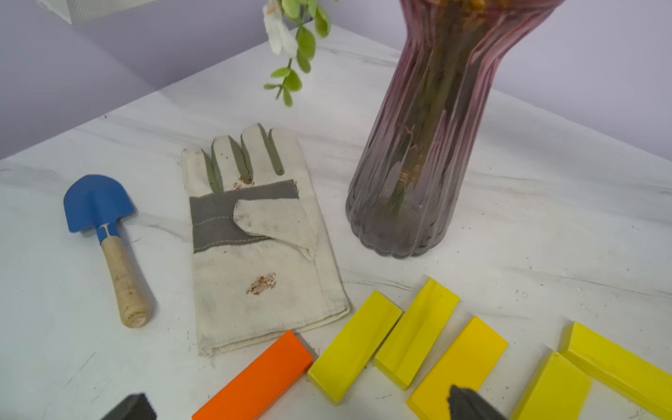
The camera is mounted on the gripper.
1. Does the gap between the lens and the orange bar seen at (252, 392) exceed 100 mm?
Yep.
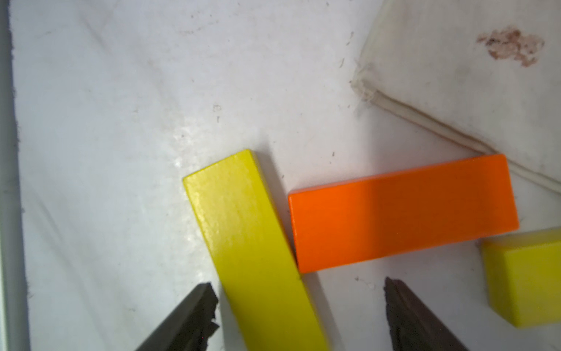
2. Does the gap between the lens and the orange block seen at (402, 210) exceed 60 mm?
Yep.
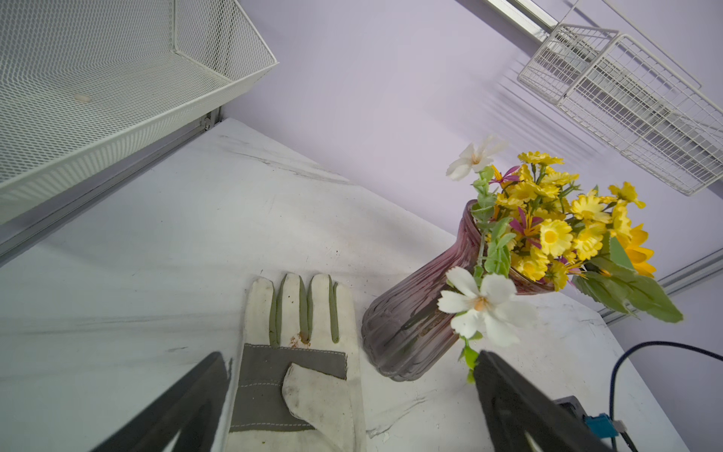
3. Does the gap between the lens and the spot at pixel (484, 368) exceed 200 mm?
Nope.
